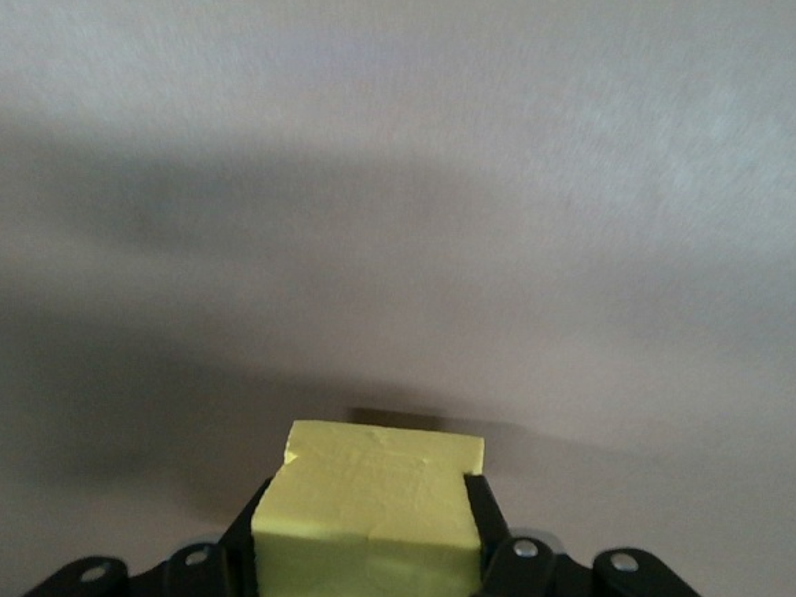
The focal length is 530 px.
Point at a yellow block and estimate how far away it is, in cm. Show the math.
Position in the image: (367, 534)
Edges: (253, 526), (474, 526)
Size in pixels = 474 - 253 = 221 px
Physical size ≈ 5.2 cm
Distance = focal length * physical size / size in pixels = 530 * 5.2 / 221 = 12.5 cm
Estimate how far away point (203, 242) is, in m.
0.190
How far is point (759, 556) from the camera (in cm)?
20.3
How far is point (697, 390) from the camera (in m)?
0.189
